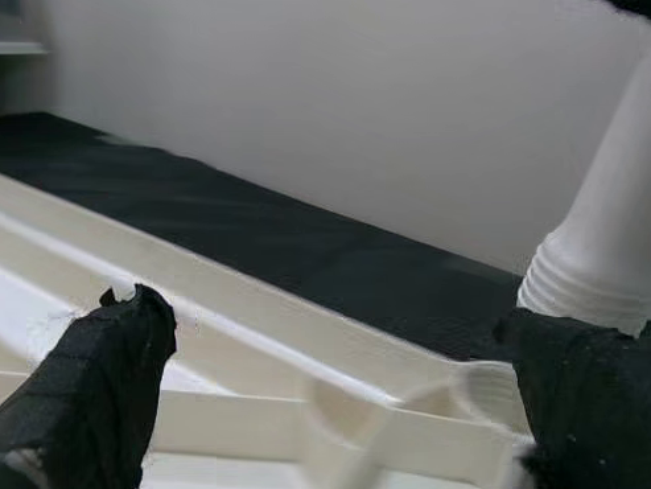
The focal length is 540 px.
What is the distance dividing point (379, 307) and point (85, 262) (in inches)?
7.92

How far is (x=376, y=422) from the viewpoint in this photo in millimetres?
250

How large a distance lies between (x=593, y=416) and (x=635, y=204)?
0.17m

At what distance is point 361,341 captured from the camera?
30.3 centimetres

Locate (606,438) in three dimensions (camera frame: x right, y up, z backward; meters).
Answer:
(0.038, -0.026, -0.073)

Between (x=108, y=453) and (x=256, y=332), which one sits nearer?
(x=108, y=453)

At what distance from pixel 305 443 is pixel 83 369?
0.20 metres

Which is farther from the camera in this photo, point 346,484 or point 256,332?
point 256,332

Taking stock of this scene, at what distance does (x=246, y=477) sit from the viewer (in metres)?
0.24

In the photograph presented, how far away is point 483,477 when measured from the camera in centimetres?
23.8

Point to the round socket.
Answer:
(489, 391)

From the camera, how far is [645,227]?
0.21 metres

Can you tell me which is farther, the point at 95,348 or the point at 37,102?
the point at 37,102

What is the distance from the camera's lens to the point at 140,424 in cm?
8.4

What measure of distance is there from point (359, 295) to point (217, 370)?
141mm

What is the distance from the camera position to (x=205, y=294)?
335 mm

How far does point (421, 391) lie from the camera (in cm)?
26.5

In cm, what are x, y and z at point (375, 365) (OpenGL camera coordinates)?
(2.8, -6.7, -29.9)
